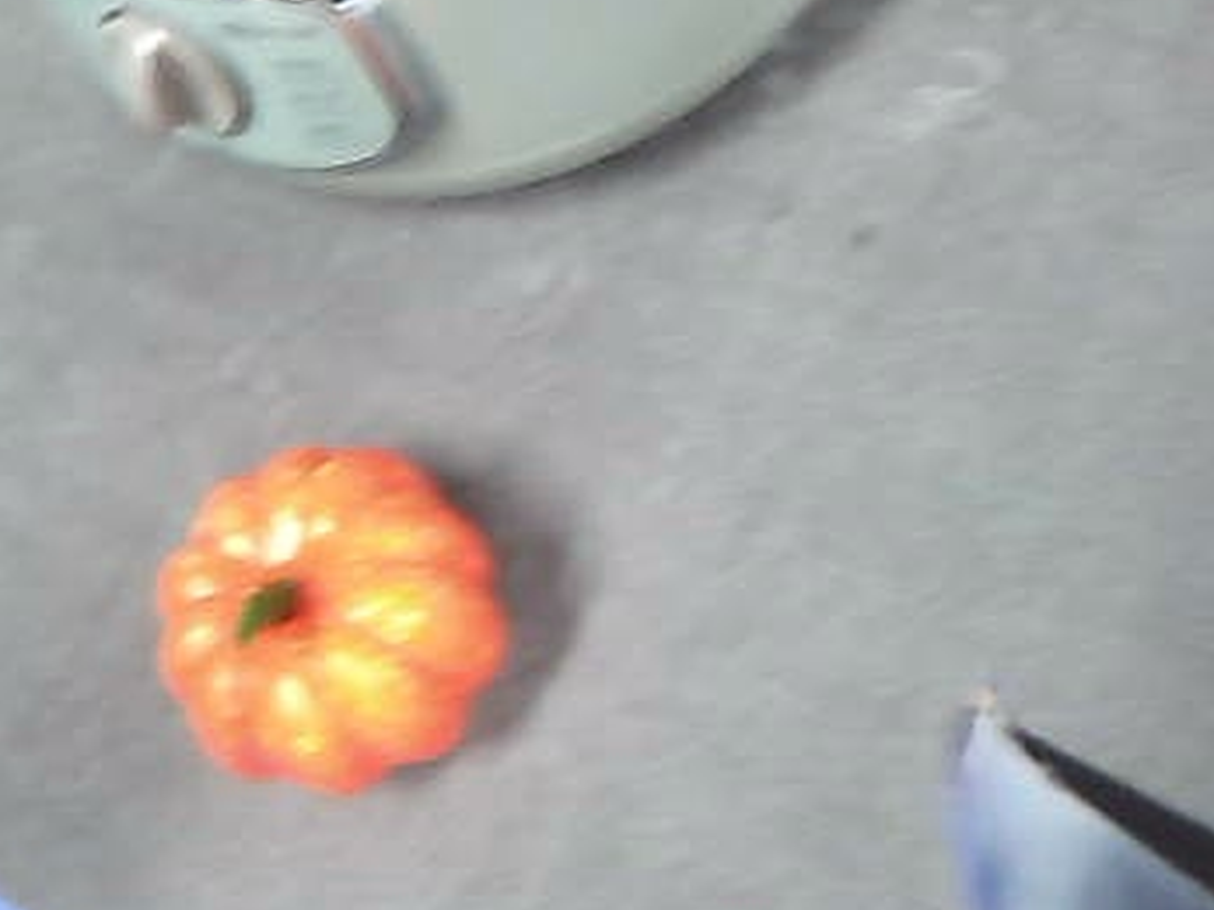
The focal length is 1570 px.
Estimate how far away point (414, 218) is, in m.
0.454
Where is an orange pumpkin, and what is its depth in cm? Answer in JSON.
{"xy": [330, 603], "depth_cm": 35.7}
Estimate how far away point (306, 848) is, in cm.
39.0
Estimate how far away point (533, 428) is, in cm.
41.6
